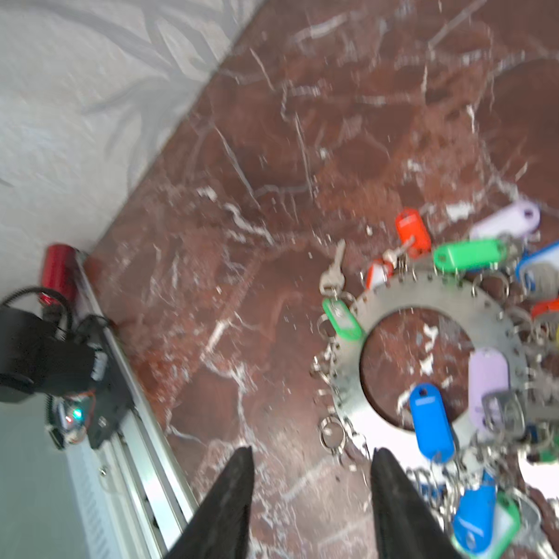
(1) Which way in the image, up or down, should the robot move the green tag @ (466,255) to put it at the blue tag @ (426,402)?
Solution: down
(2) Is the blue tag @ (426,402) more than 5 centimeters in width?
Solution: nope
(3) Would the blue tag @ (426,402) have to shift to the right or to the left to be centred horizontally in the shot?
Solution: left
